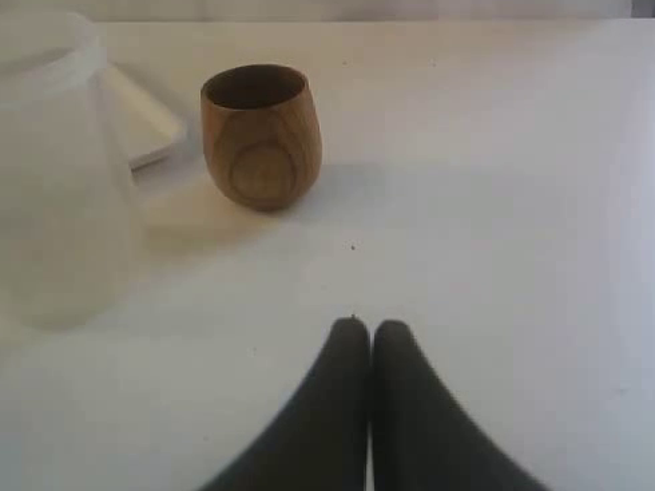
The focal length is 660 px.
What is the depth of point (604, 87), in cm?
60.7
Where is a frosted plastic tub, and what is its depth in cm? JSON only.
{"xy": [23, 158], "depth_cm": 31.1}
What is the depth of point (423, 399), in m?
0.091
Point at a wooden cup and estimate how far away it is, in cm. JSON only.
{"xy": [262, 134], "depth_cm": 41.9}
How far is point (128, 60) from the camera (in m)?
0.725
